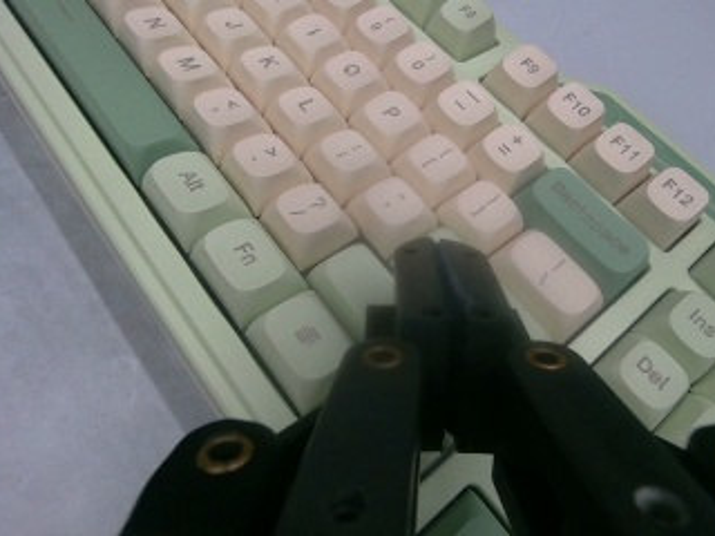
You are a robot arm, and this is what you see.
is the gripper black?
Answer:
Yes, the gripper is black.
Please compare the spot at pixel x=456, y=90 and the spot at pixel x=472, y=423 and say which is nearer to the camera. Reply in plain English.
Answer:
The spot at pixel x=472, y=423 is nearer the lens.
Now determine: the spot at pixel x=472, y=27 or the spot at pixel x=615, y=302, which is farther from the camera? Reply in plain English.
Answer:
Probably the spot at pixel x=472, y=27.
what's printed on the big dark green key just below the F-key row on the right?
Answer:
It has the word "Backspace" printed on it.
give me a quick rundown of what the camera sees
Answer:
A keyboard with cream and green keycaps sits at an angle on a pale grey-blue surface. A black gripper with brass-colored rings at its joints reaches in from the bottom, with its jaws over the right side of the main key area.
The spot at pixel x=249, y=340 and the keyboard at x=369, y=135: which one is nearer to the camera? Reply in plain English.
Answer:
Closer: the spot at pixel x=249, y=340
What depth does the camera see the spot at pixel x=472, y=282 at? Reply in plain English.
Answer:
Estimated at 85 mm.
